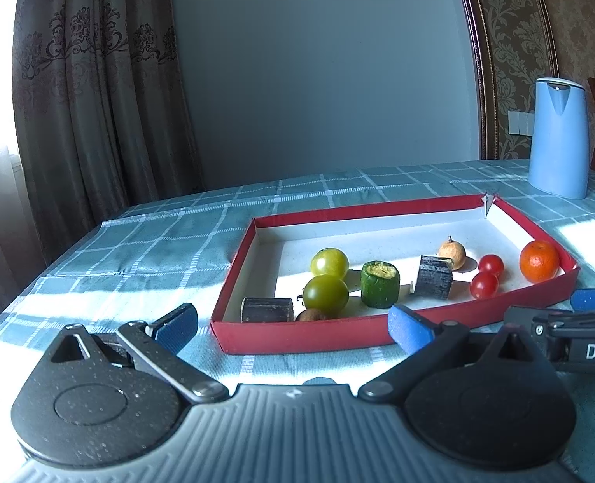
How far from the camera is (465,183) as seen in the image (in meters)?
0.47

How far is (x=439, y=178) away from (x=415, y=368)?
0.54m

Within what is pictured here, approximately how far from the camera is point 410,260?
28.0 centimetres

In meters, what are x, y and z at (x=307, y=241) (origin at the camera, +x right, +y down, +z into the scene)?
(0.012, 0.000, 0.346)

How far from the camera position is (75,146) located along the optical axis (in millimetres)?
649

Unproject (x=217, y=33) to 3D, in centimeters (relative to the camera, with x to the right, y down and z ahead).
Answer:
(-34.5, -89.8, 98.6)

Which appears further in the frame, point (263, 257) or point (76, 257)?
point (76, 257)

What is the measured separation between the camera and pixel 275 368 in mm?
185

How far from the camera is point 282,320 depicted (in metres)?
0.19

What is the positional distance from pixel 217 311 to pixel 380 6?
1.19 meters

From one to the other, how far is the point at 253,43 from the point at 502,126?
103.1 centimetres

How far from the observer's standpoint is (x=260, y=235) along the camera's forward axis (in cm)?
35.1

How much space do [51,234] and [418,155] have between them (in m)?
1.31

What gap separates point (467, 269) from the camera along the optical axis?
0.822 feet

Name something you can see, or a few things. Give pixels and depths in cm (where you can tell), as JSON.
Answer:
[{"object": "green cucumber chunk", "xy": [380, 283], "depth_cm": 22.0}, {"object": "small tan fruit", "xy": [452, 253]}, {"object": "blue kettle", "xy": [558, 138]}, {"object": "checked teal tablecloth", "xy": [145, 253], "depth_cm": 37.2}, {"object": "red tray", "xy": [301, 332], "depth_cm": 18.0}]

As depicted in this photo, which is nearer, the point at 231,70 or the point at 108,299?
the point at 108,299

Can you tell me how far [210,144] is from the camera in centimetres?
122.6

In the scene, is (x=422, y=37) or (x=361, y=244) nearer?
(x=361, y=244)
